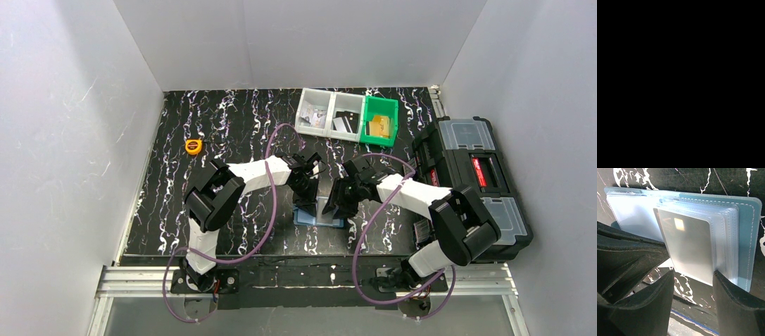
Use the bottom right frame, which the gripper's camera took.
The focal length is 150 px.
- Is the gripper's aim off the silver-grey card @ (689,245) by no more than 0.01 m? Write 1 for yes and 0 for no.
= 0
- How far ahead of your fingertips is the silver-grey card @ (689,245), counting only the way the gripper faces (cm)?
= 1.2
